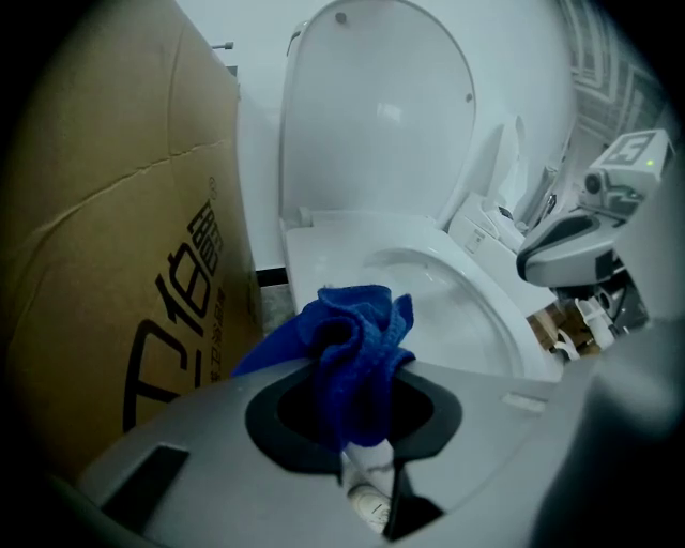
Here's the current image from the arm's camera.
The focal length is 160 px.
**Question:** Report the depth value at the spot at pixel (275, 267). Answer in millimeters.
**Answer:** about 582 millimeters

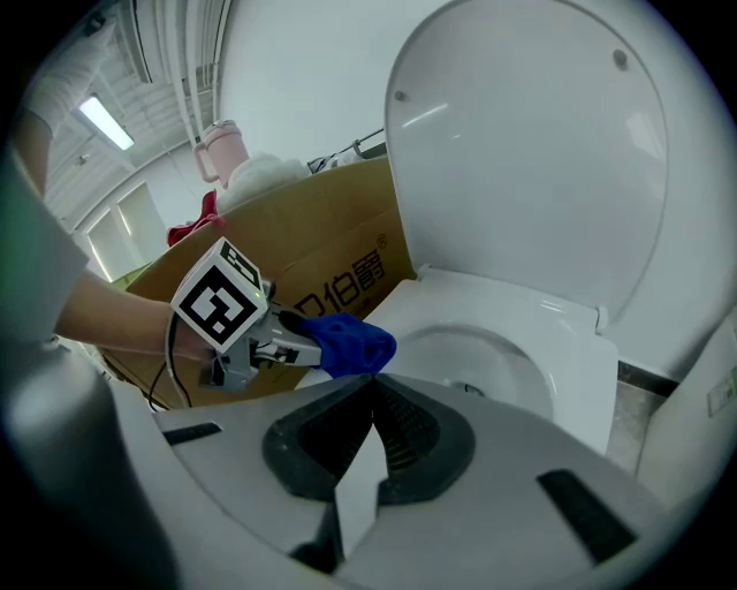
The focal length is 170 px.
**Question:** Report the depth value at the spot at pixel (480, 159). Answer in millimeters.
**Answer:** about 159 millimeters

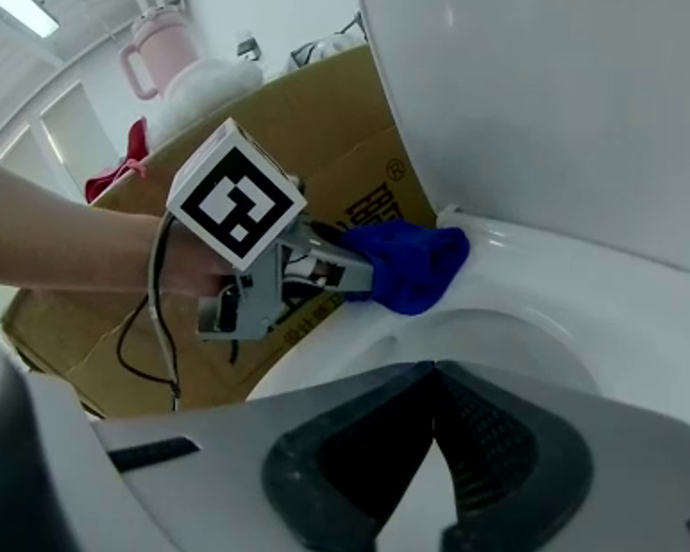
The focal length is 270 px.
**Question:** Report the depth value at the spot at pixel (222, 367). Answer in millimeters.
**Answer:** about 391 millimeters

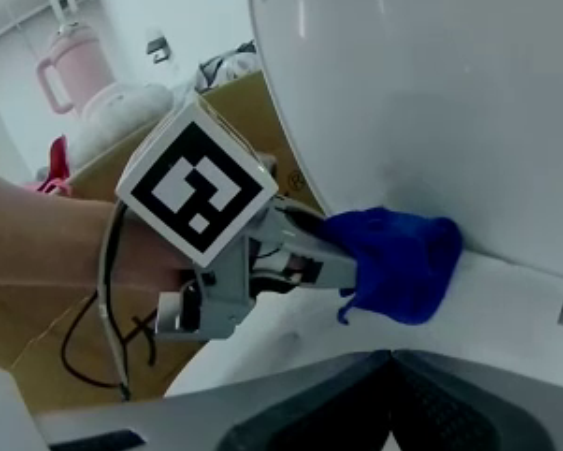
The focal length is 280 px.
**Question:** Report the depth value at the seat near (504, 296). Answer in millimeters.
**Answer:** about 171 millimeters

